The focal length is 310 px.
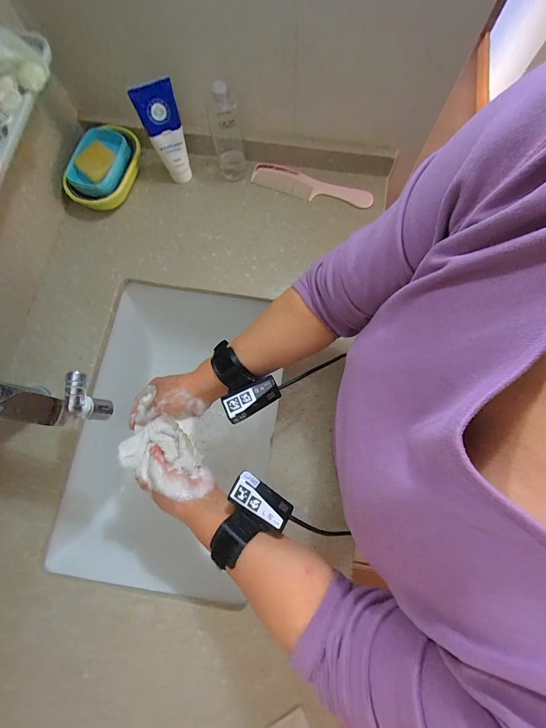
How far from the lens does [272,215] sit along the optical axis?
53.2cm

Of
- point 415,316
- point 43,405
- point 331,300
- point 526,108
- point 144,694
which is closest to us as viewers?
point 526,108

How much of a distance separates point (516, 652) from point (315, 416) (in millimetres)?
336

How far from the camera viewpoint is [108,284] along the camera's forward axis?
516 millimetres

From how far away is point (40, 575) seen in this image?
0.417 meters

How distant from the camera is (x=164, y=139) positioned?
1.586 feet

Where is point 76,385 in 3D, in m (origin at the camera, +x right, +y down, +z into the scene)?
(-0.211, 0.023, 0.327)

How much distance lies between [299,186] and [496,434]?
53.2cm

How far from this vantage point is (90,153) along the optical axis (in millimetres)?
532

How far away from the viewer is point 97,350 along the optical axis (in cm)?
49.3

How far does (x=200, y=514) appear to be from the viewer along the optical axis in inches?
13.96

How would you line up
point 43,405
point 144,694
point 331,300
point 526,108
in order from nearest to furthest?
point 526,108 → point 331,300 → point 43,405 → point 144,694

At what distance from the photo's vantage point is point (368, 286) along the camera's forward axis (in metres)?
0.264

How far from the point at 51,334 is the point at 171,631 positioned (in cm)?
46.7

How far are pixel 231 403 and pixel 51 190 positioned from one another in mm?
490

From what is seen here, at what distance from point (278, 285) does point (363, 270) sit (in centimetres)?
26.1

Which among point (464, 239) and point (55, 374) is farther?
point (55, 374)

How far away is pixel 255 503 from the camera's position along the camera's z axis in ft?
1.084

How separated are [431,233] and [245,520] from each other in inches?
12.80

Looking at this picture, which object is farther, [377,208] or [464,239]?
[377,208]

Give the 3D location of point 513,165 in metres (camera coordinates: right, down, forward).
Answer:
(0.117, -0.097, 0.149)

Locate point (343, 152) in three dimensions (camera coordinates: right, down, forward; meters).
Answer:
(0.121, -0.361, 0.521)

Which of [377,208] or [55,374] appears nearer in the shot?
[55,374]
